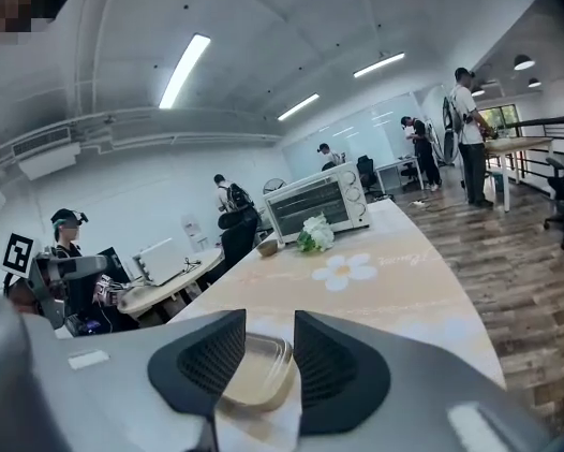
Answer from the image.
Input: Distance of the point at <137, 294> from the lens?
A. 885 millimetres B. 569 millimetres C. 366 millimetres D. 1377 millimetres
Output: A
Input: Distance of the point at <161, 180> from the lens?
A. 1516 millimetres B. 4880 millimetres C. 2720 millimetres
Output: C
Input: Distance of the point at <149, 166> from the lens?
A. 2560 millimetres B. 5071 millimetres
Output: A
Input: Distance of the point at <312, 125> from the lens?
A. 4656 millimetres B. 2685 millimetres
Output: A
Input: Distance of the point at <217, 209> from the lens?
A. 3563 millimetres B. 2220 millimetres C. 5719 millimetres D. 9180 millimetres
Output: A
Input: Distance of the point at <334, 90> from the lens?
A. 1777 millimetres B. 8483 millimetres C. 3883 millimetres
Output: C
